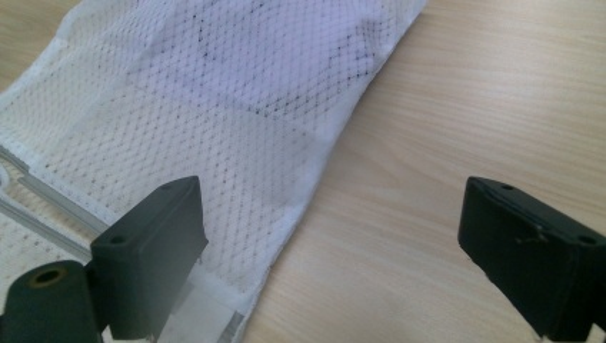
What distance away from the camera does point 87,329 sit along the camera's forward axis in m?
0.05

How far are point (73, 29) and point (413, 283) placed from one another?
0.34 metres

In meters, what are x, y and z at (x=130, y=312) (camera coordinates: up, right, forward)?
(-0.030, -0.036, 0.065)

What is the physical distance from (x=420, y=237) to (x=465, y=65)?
0.462 ft

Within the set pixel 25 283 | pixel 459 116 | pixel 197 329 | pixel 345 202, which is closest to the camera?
pixel 25 283

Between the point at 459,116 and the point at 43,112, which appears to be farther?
the point at 43,112

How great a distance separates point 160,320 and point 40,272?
26mm

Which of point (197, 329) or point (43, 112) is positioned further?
point (43, 112)

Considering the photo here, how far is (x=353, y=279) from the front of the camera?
15.8 centimetres

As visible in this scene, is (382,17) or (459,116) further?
(382,17)

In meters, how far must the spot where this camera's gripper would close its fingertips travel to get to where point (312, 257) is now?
0.07

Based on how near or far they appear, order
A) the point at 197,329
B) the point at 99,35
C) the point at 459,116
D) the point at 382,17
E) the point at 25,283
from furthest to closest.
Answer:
1. the point at 99,35
2. the point at 382,17
3. the point at 459,116
4. the point at 197,329
5. the point at 25,283

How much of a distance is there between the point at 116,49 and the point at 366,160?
0.21 m

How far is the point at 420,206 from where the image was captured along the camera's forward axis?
175 millimetres

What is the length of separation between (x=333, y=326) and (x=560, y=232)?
112 millimetres

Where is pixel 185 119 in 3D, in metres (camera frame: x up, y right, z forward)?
(0.033, -0.075, 0.198)

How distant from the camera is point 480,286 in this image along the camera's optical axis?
0.491 ft

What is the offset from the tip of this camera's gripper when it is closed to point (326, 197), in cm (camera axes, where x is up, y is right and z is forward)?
(-0.9, 0.5, 7.1)

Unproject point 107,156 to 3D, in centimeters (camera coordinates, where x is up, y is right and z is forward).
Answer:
(0.9, -11.7, 18.5)

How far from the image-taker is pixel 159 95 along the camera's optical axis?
0.21 metres

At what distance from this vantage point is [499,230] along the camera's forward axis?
0.251 feet

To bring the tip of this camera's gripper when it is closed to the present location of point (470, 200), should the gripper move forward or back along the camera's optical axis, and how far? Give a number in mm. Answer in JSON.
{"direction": "back", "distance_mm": 26}

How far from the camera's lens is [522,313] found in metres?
0.07

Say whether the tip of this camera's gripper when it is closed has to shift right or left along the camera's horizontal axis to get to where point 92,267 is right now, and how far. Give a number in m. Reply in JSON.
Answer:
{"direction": "left", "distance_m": 0.052}

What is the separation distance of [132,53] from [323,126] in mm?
158

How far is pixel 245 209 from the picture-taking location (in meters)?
0.17

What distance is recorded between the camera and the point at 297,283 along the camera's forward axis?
16.0 centimetres
